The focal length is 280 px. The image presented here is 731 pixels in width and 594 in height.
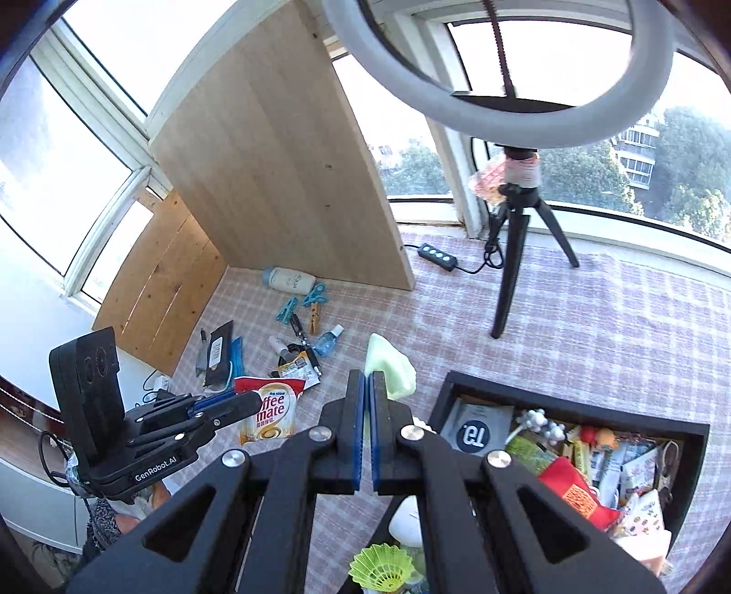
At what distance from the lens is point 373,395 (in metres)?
0.104

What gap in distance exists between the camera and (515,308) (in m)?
0.325

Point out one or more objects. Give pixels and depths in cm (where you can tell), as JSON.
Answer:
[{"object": "power strip", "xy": [439, 256], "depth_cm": 40.2}, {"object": "yellow-green cloth", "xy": [391, 366]}, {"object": "box", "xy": [594, 409], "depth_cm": 18.8}, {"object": "black tripod", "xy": [512, 274], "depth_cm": 26.3}]

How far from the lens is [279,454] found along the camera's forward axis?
69 mm

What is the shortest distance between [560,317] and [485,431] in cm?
16.9

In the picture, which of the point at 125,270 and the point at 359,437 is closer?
the point at 359,437

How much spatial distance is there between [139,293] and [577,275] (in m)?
0.893

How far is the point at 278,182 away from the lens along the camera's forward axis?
35.9cm

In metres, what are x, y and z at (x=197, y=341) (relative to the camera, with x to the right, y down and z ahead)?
(-0.427, 0.092, 0.614)

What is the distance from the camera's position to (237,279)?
2.145 ft

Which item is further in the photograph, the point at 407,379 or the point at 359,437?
the point at 407,379

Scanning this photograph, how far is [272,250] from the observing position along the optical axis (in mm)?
521

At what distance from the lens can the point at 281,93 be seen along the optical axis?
240 millimetres

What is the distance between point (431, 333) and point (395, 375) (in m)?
0.234

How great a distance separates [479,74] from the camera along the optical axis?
0.699 feet

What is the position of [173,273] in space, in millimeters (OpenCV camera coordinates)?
(-503, -81, 605)

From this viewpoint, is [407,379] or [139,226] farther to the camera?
[139,226]

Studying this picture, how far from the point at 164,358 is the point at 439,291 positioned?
0.688 meters
